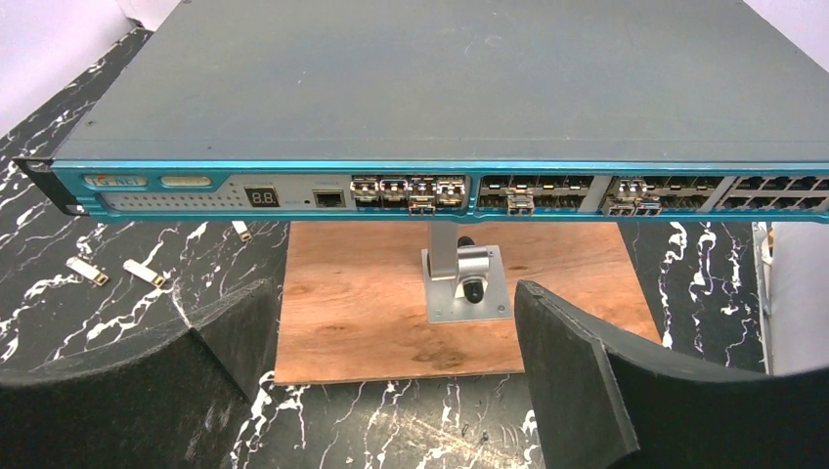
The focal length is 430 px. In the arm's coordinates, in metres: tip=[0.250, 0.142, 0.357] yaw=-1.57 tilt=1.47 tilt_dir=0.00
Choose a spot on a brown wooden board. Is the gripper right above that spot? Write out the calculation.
Brown wooden board: at (390, 303)
Going straight down, the gripper lands at: (405, 444)
Gap right in the image ≈ -0.018 m
Gap up in the image ≈ 0.151 m
Image right, in the arm's axes = (cos(yaw), sin(yaw)) = (cos(-1.57), sin(-1.57)) = (0.001, -1.000)
Image up, in the arm's axes = (-sin(yaw), cos(yaw)) = (1.000, 0.001)
Move = gap right · image right + gap up · image up = -0.018 · (0.001, -1.000) + 0.151 · (1.000, 0.001) = (0.151, 0.018) m
Goal = tip + move = (0.250, 0.142) + (0.151, 0.018) = (0.401, 0.160) m
Distance to move = √(0.151² + 0.018²) = 0.152 m
Lined up (within 0.02 m)? 0.152 ≥ 0.02, so no
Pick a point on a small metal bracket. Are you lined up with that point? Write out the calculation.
Small metal bracket: at (464, 283)
Going straight down, the gripper lands at: (405, 444)
Gap right in the image ≈ 0.066 m
Gap up in the image ≈ 0.153 m
Image right, in the arm's axes = (cos(yaw), sin(yaw)) = (cos(-1.57), sin(-1.57)) = (0.001, -1.000)
Image up, in the arm's axes = (-sin(yaw), cos(yaw)) = (1.000, 0.001)
Move = gap right · image right + gap up · image up = 0.066 · (0.001, -1.000) + 0.153 · (1.000, 0.001) = (0.153, -0.066) m
Goal = tip + move = (0.250, 0.142) + (0.153, -0.066) = (0.403, 0.076) m
Distance to move = √(0.153² + (-0.066)²) = 0.167 m
Lined up (within 0.02 m)? 0.167 ≥ 0.02, so no
